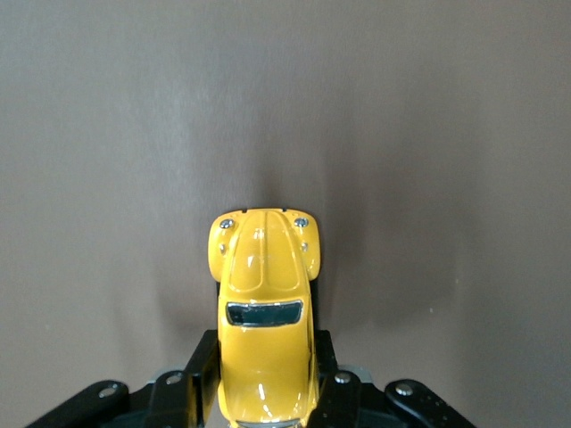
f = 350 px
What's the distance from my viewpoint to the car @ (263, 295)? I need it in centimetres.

13.0 cm

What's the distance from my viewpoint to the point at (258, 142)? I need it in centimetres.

14.9 cm

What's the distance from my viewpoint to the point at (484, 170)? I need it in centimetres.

15.5 cm

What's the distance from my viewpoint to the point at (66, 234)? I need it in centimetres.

15.1 cm

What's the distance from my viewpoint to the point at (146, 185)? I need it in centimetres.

15.0 cm

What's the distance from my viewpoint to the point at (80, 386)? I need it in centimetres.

16.2 cm

